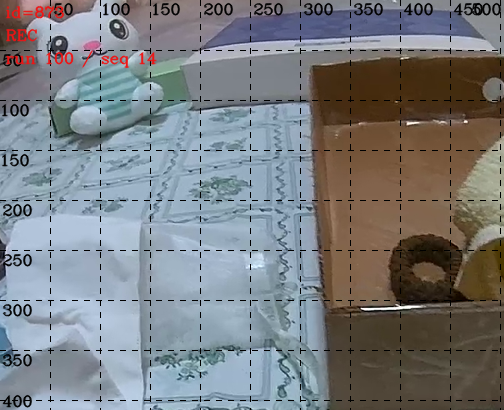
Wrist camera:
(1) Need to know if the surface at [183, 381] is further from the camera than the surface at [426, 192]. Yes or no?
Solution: no
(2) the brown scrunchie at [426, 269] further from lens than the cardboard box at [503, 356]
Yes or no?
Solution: yes
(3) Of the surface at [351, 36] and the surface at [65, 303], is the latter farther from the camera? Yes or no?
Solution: no
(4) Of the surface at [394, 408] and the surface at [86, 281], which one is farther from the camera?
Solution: the surface at [86, 281]
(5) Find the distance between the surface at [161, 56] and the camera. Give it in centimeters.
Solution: 88.6cm
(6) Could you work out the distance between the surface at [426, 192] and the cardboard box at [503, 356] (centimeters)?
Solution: 19.2cm
